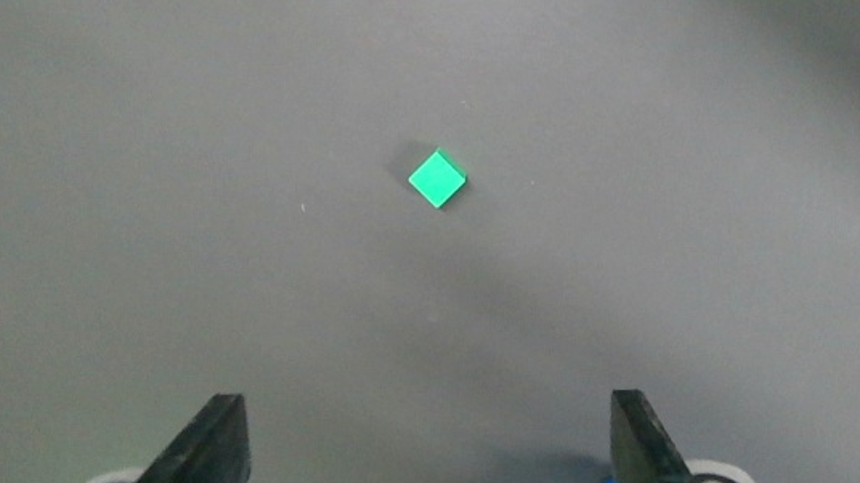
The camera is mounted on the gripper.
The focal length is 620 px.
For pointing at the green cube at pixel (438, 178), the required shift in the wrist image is up.
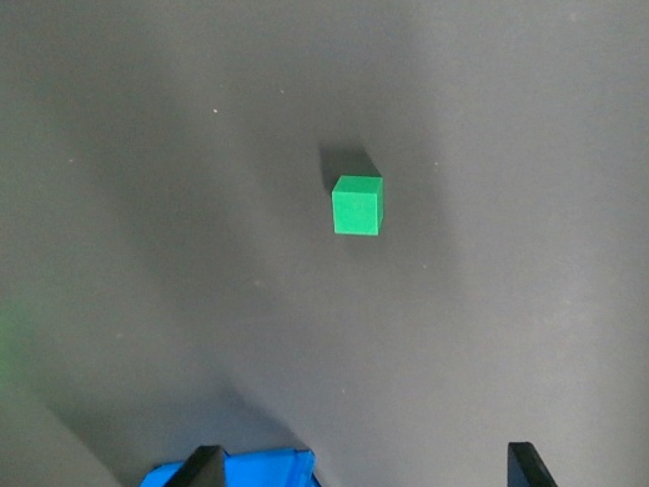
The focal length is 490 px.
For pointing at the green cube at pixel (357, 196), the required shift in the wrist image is up.
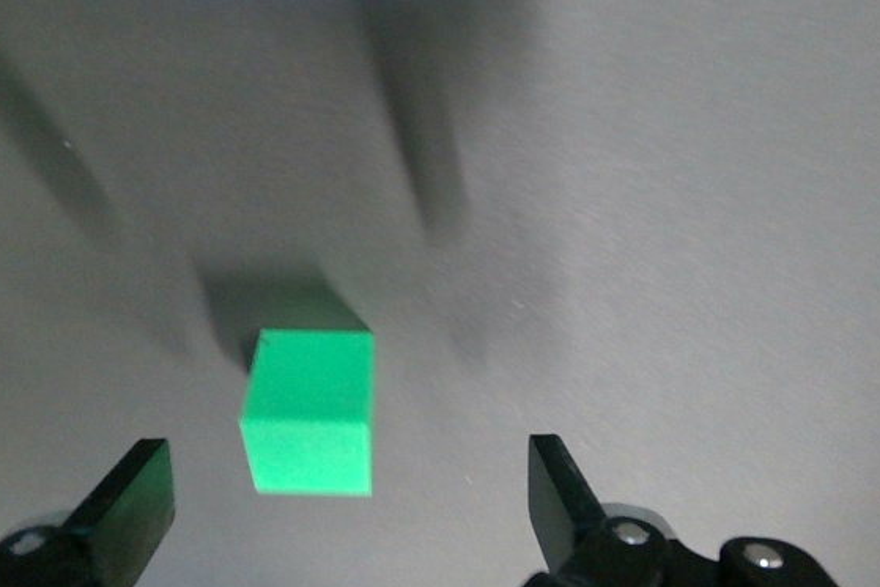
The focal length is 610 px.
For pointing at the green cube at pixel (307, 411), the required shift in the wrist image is up.
